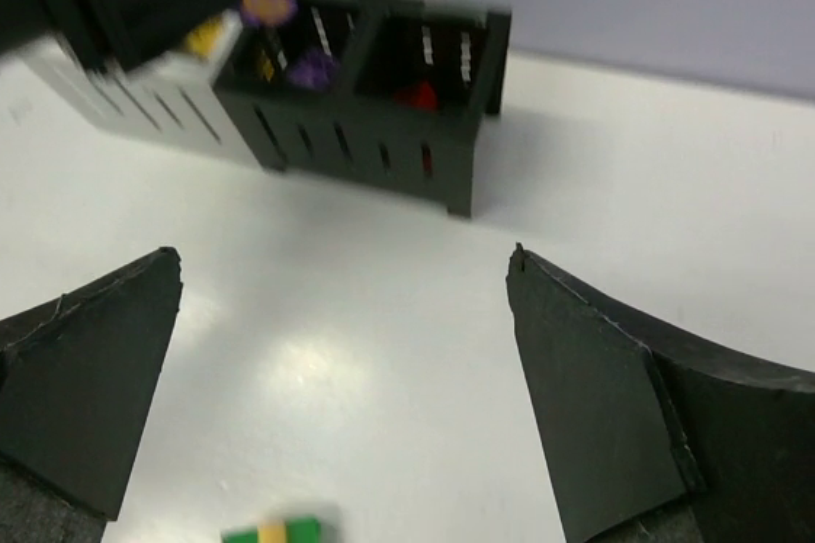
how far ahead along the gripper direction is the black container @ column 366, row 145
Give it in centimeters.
19.9 cm

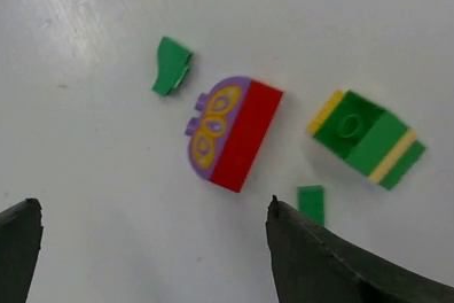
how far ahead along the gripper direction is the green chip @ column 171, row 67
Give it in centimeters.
13.0 cm

